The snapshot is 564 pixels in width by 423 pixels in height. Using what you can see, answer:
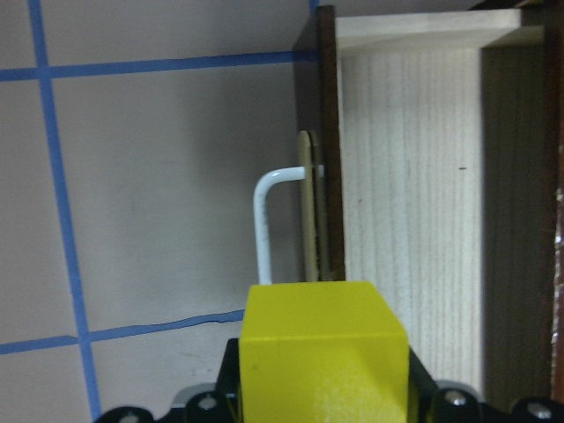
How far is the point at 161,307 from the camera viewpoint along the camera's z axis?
0.392m

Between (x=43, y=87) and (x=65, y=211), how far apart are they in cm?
10.8

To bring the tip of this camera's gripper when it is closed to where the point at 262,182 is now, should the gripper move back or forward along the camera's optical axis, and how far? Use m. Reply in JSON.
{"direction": "forward", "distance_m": 0.082}

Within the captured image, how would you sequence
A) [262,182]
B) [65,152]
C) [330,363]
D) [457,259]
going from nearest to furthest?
[330,363], [262,182], [457,259], [65,152]

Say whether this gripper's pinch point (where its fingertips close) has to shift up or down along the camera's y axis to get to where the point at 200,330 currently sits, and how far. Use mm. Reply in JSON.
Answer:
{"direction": "down", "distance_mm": 58}

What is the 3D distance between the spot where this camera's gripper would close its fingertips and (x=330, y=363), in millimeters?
36

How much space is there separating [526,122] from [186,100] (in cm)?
27.4

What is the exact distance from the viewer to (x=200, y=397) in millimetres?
112

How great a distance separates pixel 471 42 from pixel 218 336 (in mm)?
329

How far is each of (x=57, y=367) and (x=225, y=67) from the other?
32.1 cm

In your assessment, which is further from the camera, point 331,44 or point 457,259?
point 457,259

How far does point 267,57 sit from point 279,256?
0.617 feet

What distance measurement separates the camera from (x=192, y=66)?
36.7 cm

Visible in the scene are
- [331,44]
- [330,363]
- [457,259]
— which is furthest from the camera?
[457,259]

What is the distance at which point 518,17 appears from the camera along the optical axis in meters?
0.232

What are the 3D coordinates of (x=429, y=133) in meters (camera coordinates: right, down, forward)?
(0.099, -0.054, 0.279)

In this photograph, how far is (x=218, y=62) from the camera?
1.213 feet

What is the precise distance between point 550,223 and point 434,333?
127 mm

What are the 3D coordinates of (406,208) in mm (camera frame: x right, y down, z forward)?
(85, -3, 285)

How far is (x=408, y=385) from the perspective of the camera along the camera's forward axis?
4.99 inches

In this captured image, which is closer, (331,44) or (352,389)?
(352,389)

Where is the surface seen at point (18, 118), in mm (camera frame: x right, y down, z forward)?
(-228, -81, 349)

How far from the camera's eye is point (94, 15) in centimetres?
34.8

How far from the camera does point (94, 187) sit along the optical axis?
0.367m

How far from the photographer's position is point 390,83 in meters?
0.270

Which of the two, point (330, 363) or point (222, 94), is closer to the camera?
point (330, 363)

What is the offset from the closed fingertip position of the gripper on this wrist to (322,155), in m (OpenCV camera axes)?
(0.006, -0.086, 0.043)
